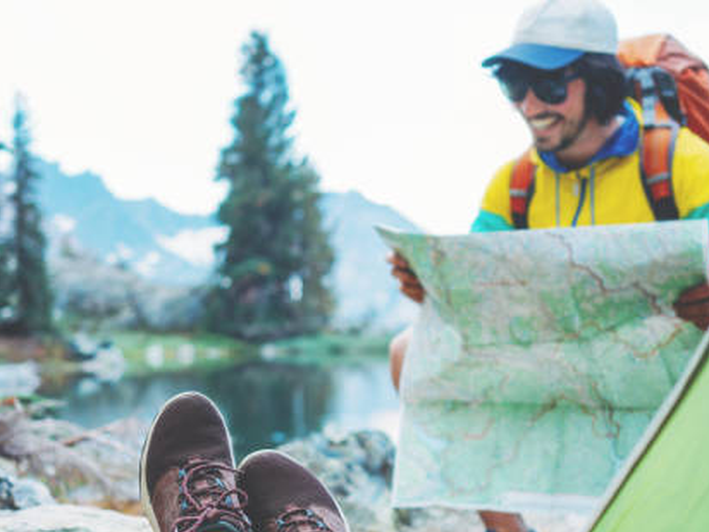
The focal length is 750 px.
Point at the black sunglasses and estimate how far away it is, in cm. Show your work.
Location: (536, 83)
Edge pixels: (494, 76), (573, 80)
Size in the image = sqrt((573 - 494)**2 + (80 - 76)**2) = 79 px
Real size ~ 12.6 cm
Distance = focal length * real size / size in the image = 750 * 12.6 / 79 = 119.6 cm
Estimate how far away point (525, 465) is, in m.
1.114
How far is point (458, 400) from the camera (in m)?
1.144
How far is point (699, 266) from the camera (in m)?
0.954
